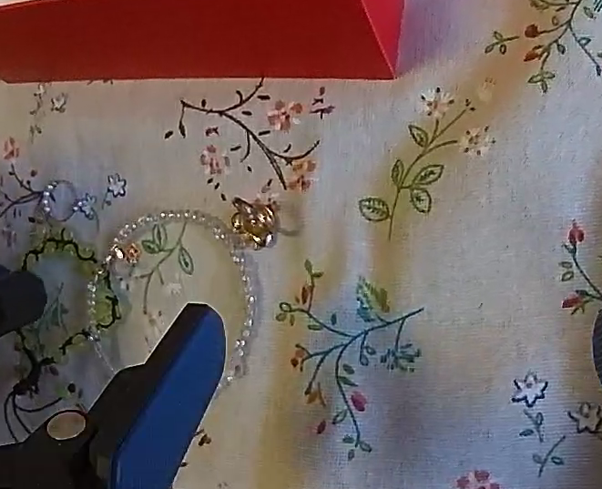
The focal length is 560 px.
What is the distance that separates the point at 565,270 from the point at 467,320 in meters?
0.030

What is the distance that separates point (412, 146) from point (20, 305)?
0.145 m

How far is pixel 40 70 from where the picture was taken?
0.200 meters

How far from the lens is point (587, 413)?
0.428ft

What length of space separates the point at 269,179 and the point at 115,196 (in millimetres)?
61

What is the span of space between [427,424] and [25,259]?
0.160 meters

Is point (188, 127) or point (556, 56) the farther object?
point (188, 127)

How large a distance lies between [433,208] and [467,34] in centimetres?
5.5

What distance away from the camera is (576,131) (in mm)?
137

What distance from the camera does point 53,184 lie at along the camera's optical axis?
0.204 m

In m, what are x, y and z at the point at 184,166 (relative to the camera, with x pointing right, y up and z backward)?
(-0.039, 0.025, -0.184)

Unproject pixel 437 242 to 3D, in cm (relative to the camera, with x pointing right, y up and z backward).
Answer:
(3.7, 0.0, -15.0)

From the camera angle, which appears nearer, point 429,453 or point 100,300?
point 429,453

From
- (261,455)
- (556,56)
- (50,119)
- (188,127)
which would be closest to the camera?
(556,56)

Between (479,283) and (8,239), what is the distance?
0.181m

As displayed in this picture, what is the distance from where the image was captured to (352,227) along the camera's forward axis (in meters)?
0.161

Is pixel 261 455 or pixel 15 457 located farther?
pixel 261 455

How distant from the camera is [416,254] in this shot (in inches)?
6.01

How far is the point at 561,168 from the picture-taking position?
0.455 ft

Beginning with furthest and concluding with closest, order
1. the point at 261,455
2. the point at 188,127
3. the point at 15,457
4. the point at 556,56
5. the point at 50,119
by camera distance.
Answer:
the point at 50,119 > the point at 188,127 > the point at 261,455 > the point at 556,56 > the point at 15,457

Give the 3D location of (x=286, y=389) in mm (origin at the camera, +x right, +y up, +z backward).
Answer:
(-5, -42, -162)

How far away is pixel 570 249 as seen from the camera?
0.451 ft

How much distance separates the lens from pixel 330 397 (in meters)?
0.157
